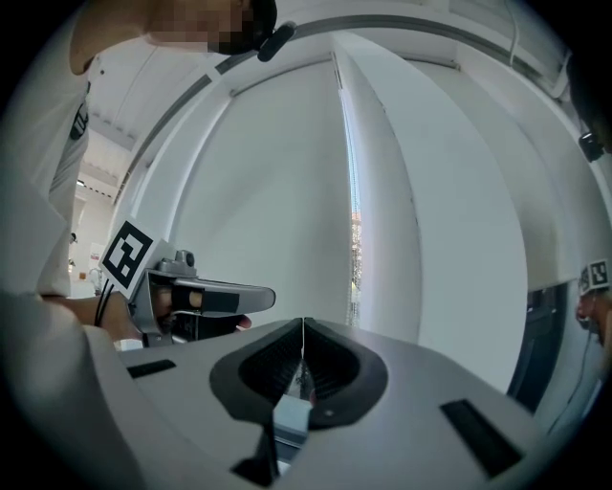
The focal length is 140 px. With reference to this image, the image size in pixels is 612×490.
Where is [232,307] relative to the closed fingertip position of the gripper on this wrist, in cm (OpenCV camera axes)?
(-6.5, 0.7, 1.9)

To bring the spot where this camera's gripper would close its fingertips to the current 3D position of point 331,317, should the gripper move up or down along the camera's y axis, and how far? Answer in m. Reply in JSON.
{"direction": "down", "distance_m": 0.073}

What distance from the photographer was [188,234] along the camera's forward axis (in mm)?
420

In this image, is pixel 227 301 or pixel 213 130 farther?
pixel 213 130

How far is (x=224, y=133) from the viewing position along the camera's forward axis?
0.530m

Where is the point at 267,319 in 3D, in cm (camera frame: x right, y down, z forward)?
(-8.2, 14.9, 27.3)

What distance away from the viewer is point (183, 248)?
1.368 ft

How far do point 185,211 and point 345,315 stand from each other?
0.653 m

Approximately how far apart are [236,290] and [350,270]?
0.617ft

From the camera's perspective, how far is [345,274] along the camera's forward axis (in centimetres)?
25.0

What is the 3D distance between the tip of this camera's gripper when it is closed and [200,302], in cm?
9.0

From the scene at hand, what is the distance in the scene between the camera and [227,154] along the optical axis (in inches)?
18.13

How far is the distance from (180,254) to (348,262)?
0.252 metres

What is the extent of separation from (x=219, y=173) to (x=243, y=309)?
0.513 m

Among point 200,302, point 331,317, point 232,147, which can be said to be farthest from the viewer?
point 232,147

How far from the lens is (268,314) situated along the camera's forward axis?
275mm

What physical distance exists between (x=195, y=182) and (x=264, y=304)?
0.639m

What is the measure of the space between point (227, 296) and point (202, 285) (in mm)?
25

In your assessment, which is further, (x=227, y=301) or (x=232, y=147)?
(x=232, y=147)

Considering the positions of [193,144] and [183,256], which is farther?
[193,144]

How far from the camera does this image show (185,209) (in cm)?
46.7

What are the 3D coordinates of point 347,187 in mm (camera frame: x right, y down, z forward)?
(84, -124, 284)

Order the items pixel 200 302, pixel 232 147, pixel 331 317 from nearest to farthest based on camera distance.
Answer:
pixel 200 302 < pixel 331 317 < pixel 232 147

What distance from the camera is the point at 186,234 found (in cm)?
42.5

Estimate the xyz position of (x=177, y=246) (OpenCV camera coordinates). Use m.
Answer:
(-0.484, 0.000, 0.434)

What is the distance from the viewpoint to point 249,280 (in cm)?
30.6
